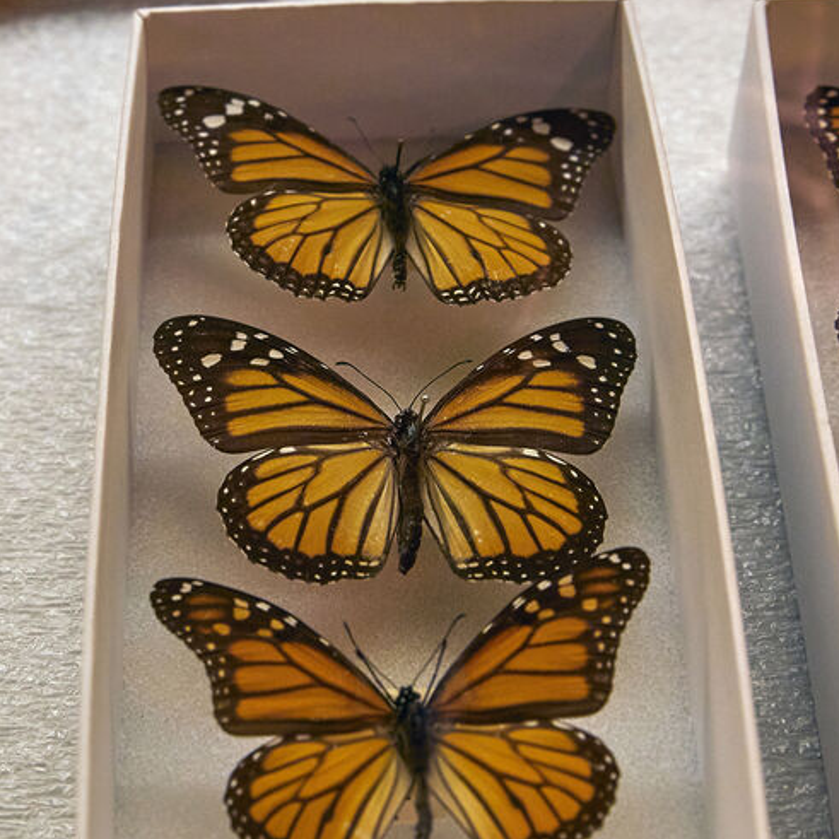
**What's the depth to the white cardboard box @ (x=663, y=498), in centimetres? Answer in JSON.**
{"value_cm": 58.6}

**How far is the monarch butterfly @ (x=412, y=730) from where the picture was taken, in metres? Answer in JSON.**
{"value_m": 0.527}

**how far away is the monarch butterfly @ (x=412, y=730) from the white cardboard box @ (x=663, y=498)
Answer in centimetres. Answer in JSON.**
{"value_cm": 9.0}

